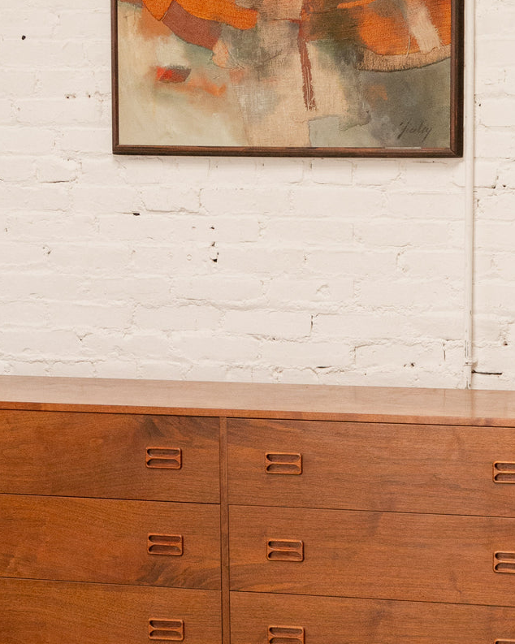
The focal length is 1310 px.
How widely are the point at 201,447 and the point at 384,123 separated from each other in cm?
100

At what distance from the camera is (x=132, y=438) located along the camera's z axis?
3.11 meters

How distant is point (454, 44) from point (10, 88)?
1250mm

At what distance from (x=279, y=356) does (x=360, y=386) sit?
0.27 metres

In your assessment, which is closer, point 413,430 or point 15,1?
point 413,430

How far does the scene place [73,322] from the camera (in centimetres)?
369

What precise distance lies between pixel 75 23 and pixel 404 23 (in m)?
0.92

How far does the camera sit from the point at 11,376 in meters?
3.66

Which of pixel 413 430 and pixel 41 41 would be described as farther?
pixel 41 41

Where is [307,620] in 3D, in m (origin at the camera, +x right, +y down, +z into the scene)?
(0.12, 0.69, 3.02)

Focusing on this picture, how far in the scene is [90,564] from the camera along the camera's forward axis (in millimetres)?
3141

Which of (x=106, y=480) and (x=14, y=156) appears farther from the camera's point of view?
(x=14, y=156)

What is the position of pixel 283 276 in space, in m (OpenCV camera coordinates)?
(0.07, -0.12, 3.55)

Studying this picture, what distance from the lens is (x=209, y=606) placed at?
3080 mm

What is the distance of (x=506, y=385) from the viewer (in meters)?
3.43

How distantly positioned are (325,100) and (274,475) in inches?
41.0

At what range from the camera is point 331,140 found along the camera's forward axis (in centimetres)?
346

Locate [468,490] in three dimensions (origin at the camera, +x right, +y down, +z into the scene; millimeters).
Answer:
(472, 378, 2919)

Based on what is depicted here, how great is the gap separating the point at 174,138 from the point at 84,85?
1.01ft

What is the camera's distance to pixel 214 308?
11.8 ft

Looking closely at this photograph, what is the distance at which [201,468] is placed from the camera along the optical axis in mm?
3070
